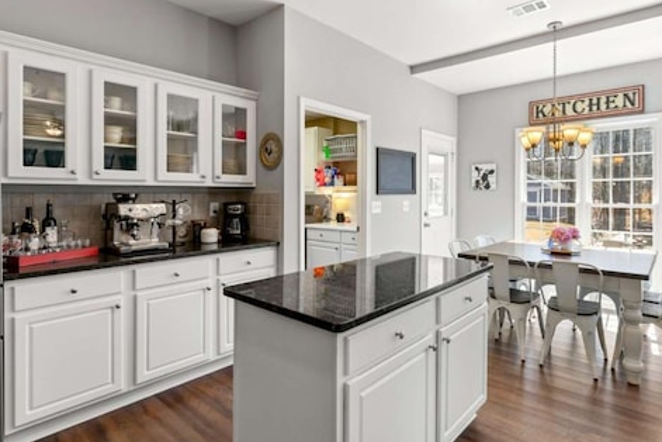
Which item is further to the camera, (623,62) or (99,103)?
(623,62)

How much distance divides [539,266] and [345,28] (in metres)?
2.78

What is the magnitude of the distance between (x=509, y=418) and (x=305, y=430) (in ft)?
4.97

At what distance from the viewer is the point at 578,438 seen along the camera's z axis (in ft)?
7.11

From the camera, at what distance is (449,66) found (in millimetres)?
4433

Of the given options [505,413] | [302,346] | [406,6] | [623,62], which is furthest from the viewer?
[623,62]

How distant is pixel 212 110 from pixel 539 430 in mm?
3207

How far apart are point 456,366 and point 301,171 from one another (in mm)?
2096

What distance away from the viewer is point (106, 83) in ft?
9.23

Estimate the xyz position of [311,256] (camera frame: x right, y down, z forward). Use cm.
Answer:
(-23, 44, 515)

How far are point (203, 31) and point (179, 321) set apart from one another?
8.13ft

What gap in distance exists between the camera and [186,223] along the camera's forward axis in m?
3.47

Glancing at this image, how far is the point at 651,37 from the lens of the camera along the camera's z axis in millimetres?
3332

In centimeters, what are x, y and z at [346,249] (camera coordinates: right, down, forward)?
(20, 32, 461)

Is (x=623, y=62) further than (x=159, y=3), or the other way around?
(x=623, y=62)

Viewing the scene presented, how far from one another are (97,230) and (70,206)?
240 millimetres

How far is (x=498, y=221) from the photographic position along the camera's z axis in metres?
5.36

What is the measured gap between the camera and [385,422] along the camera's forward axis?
5.28 feet

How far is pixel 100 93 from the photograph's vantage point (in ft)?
9.06

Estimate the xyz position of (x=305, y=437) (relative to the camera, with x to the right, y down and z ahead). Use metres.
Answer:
(-0.08, 0.78, 1.53)

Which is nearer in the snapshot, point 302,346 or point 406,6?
point 302,346

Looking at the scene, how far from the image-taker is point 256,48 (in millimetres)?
3578

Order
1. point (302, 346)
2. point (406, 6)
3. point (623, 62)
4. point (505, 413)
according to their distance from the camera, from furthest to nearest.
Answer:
point (623, 62), point (406, 6), point (505, 413), point (302, 346)
